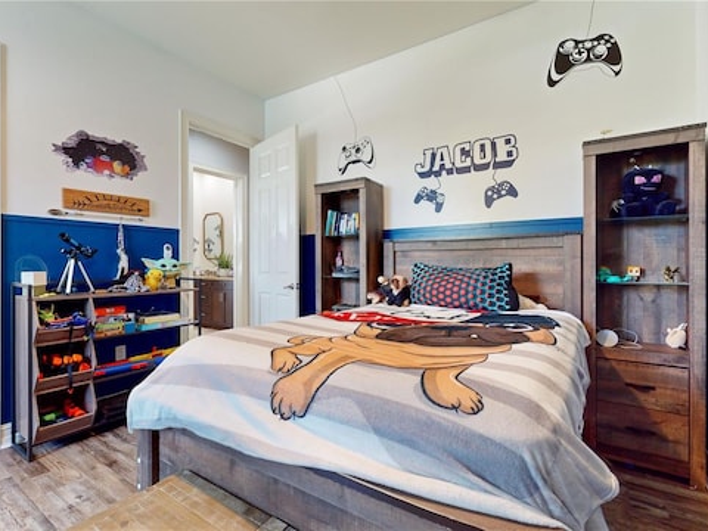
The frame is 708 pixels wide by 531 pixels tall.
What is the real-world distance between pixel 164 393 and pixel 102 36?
9.09 feet

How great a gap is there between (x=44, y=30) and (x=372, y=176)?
8.02 ft

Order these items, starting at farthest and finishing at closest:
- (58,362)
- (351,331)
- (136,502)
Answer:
(58,362), (351,331), (136,502)

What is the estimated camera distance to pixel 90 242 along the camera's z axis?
2609 mm

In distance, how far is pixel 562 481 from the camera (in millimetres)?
756

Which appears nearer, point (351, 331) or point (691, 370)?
point (351, 331)

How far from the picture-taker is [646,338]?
2.17 metres

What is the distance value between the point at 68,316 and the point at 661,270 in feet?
12.0

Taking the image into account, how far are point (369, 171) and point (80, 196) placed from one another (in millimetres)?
2179

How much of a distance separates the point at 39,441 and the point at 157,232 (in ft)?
5.15

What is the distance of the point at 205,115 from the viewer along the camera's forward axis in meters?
3.34

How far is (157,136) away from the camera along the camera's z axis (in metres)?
2.98

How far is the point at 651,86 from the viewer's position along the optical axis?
2.19 metres

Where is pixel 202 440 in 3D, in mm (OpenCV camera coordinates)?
(-525, 606, 1281)

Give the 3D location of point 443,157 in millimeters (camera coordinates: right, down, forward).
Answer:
(692, -842, 2878)

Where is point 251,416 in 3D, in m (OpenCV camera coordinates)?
(-0.30, 0.44, 1.08)

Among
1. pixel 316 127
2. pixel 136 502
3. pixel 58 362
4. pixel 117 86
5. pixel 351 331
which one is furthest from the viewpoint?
pixel 316 127

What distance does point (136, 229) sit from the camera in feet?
9.41

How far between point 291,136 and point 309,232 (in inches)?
36.1

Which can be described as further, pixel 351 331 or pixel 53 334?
pixel 53 334

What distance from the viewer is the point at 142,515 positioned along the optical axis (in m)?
1.03

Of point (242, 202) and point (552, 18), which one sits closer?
point (552, 18)

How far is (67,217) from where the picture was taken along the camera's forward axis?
8.19 ft
